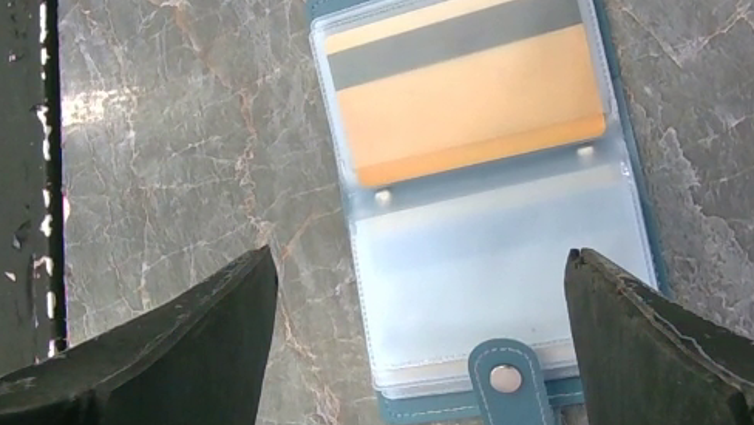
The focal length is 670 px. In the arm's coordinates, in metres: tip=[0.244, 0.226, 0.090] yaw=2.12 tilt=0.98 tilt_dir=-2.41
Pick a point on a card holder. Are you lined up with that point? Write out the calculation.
Card holder: at (485, 155)
Going straight down, the gripper lands at: (478, 252)
Error right in the picture ≈ 0.003 m
Error up in the picture ≈ 0.031 m
Picture right, in the arm's axes = (cos(yaw), sin(yaw)) = (cos(2.12), sin(2.12)) = (-0.522, 0.853)
Picture up, in the arm's axes = (-sin(yaw), cos(yaw)) = (-0.853, -0.522)
Move = error right × picture right + error up × picture up = 0.003 × (-0.522, 0.853) + 0.031 × (-0.853, -0.522) = (-0.028, -0.014) m
Target = tip + move = (0.244, 0.226) + (-0.028, -0.014) = (0.216, 0.212) m
Distance to move = √((-0.028)² + (-0.014)²) = 0.031 m
Lined up (within 0.02 m)? 0.031 ≥ 0.02, so no
